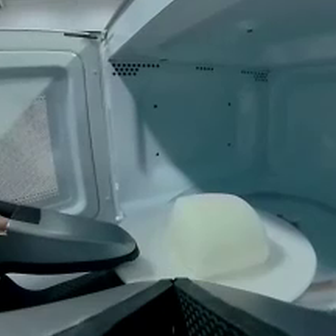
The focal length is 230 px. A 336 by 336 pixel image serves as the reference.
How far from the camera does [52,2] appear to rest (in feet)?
16.528

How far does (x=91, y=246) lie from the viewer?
0.384ft

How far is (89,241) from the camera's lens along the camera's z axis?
0.386ft

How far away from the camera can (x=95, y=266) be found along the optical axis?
12.0cm

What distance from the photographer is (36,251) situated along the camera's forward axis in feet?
0.341

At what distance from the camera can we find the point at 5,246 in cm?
10.0

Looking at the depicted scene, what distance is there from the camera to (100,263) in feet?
0.395

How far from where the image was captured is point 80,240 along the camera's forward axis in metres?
0.115
